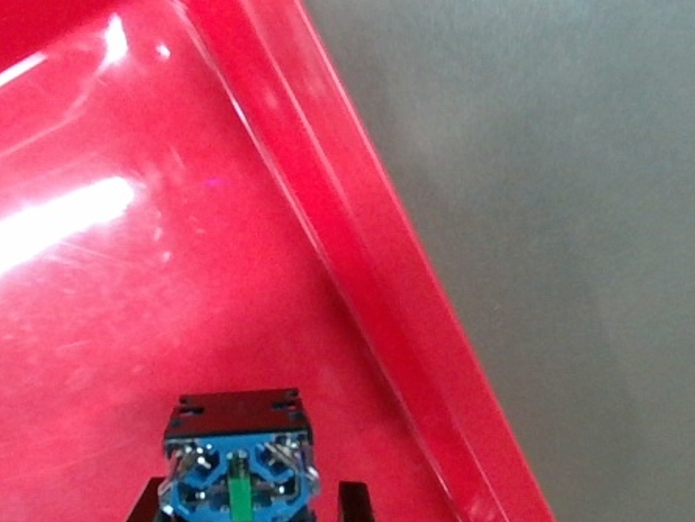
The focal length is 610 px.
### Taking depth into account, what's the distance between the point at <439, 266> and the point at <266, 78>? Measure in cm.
8.1

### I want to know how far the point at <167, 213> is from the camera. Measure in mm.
179

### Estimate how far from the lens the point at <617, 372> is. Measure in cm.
21.6

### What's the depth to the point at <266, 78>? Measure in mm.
158

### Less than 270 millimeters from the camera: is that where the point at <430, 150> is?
Yes

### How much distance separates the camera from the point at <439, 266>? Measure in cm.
19.8

